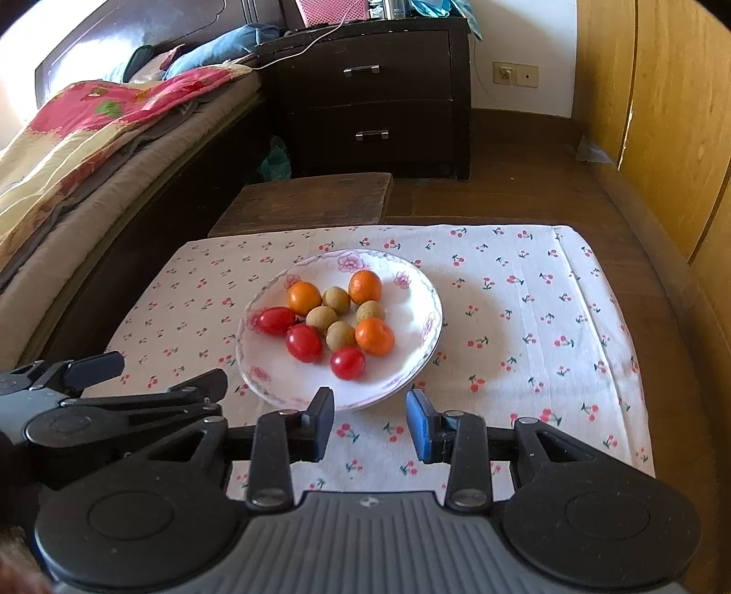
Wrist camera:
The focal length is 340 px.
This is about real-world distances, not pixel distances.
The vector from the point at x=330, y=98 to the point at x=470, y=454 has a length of 96 cm.
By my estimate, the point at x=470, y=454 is 7 cm from the camera.
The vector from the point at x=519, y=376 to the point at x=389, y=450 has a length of 12 cm.
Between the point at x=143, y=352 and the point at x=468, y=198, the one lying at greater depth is the point at x=468, y=198.
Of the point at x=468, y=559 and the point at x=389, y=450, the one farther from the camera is the point at x=389, y=450.
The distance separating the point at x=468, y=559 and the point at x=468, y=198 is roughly 96 cm.
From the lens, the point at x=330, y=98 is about 78 cm away.
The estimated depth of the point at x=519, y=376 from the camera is 26 cm.
